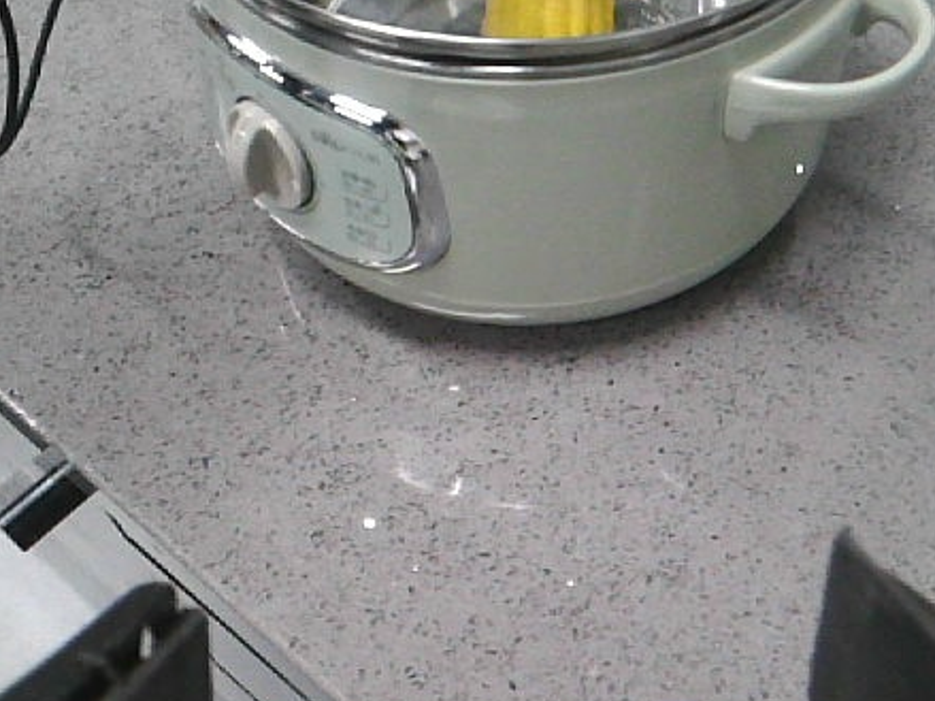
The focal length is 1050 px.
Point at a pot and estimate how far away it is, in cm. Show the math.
Location: (476, 175)
Endpoints: (209, 100), (884, 100)
Size in the image = 884 - 209 = 675 px
True size ~ 22.4 cm
Distance = focal length * true size / size in the image = 1050 * 22.4 / 675 = 34.8 cm
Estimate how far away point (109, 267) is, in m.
0.44
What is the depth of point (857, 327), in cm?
40.8
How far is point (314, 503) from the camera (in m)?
0.37
